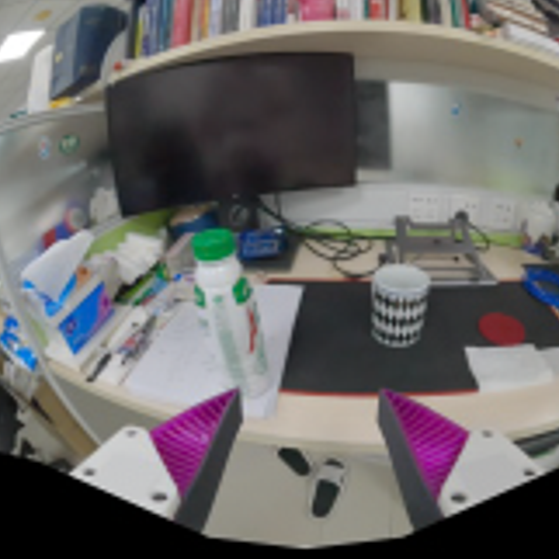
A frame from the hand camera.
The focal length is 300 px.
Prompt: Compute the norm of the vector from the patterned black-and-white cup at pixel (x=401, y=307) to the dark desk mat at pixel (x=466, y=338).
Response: approximately 13.6 cm

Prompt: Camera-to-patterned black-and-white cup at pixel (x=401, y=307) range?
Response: approximately 37.3 cm

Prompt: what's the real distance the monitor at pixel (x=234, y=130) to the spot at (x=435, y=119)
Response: approximately 48.5 cm

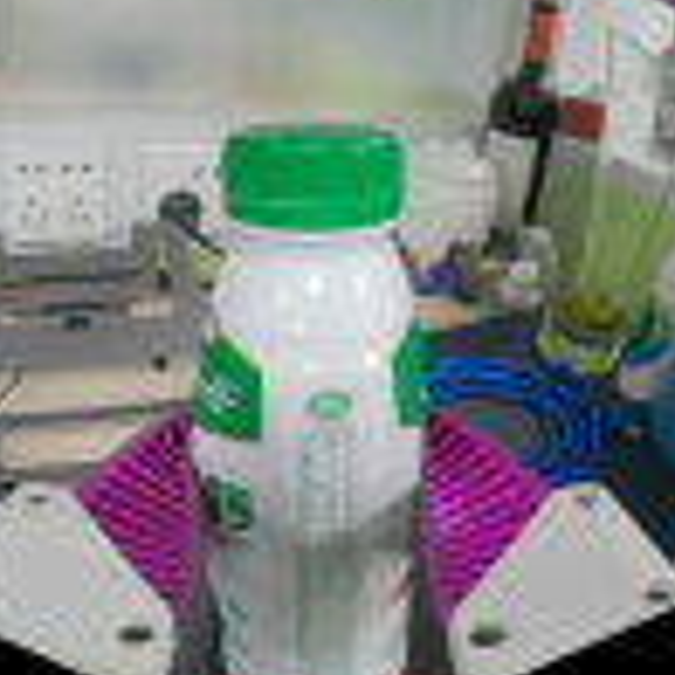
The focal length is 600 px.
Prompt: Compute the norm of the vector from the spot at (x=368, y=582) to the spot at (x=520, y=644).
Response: approximately 6.2 cm

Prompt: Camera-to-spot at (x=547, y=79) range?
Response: approximately 51.9 cm

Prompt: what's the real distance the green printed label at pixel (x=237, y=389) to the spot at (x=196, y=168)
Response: approximately 40.1 cm

